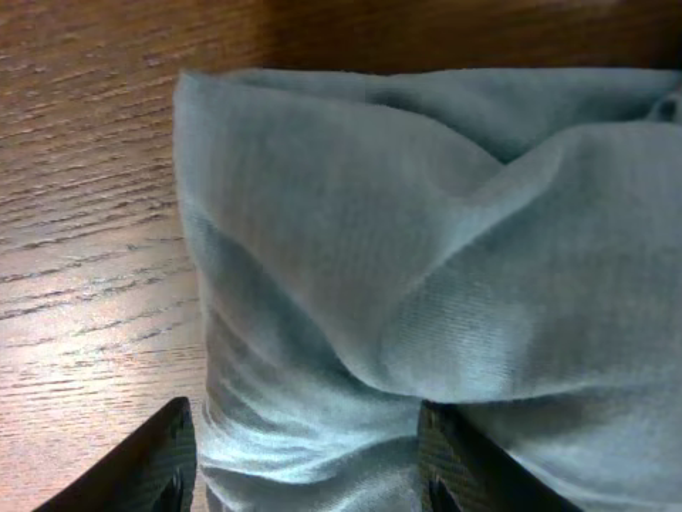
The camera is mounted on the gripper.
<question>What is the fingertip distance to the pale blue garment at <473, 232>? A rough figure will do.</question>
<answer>5cm</answer>
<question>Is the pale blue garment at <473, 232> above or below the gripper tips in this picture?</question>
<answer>above</answer>
